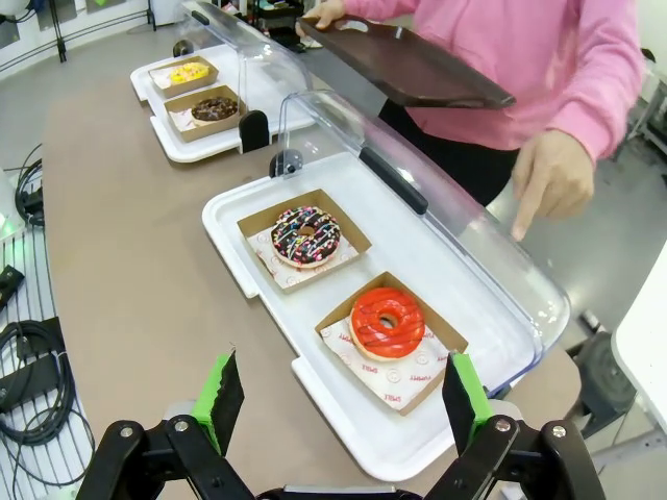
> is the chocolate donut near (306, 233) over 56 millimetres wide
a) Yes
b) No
a) Yes
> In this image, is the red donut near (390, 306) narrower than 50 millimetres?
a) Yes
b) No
b) No
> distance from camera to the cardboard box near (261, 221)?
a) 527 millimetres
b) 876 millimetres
a) 527 millimetres
